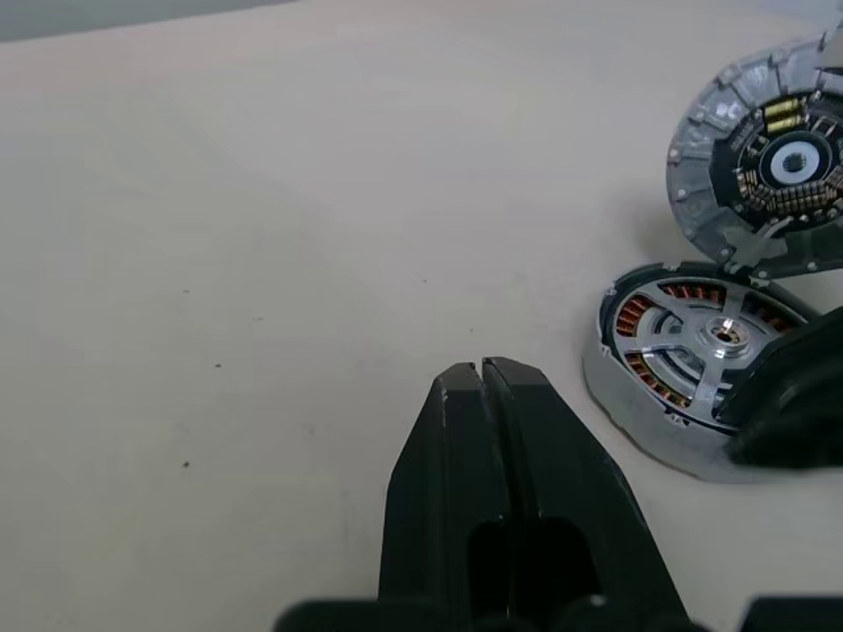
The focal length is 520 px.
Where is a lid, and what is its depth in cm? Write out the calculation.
Position in the image: (756, 148)
Edge pixels: (754, 55), (754, 277)
Span in pixels = 277 - 55 = 222 px
True span ≈ 7.9 cm
Distance from the camera = focal length × true span / span in pixels = 520 × 7.9 / 222 = 18.5 cm
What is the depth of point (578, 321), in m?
0.21
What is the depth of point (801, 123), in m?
0.18
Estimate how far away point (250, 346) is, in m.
0.19
